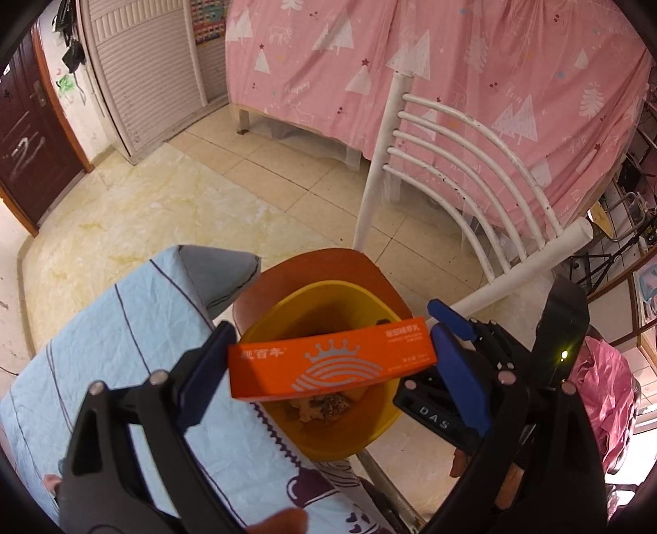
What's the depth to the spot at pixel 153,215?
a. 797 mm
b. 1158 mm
b. 1158 mm
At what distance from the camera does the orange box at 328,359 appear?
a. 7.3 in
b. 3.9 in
b. 3.9 in
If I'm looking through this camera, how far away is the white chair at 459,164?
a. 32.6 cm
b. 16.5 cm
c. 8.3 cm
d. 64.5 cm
a. 32.6 cm
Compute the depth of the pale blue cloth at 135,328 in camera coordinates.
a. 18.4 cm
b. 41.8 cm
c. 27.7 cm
a. 18.4 cm
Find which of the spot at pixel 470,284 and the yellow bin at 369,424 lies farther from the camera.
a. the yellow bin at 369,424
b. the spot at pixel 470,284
b. the spot at pixel 470,284
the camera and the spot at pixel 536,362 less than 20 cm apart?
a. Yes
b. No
a. Yes
